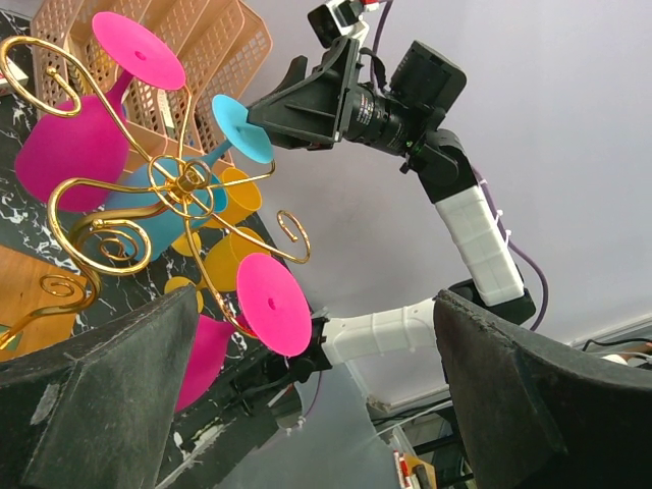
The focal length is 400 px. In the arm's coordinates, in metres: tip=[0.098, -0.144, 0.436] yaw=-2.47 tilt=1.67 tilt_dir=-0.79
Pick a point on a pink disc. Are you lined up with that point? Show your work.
Pink disc: at (275, 308)
Where the gripper would land if lowered straight down: left of the picture
Offset right in the picture ≈ 0.059 m
Offset up in the picture ≈ 0.078 m
Picture right, in the arm's axes = (cos(yaw), sin(yaw)) = (cos(-2.47), sin(-2.47)) = (-0.783, -0.622)
Picture up, in the arm's axes = (-sin(yaw), cos(yaw)) = (0.622, -0.783)
Move = offset right × picture right + offset up × picture up = 0.059 × (-0.783, -0.622) + 0.078 × (0.622, -0.783) = (0.002, -0.098) m
Goal = tip + move = (0.098, -0.144) + (0.002, -0.098) = (0.100, -0.242) m
Length of the move = √(0.002² + (-0.098)²) = 0.098 m
Lined up (within 0.02 m)? 0.098 ≥ 0.02, so no
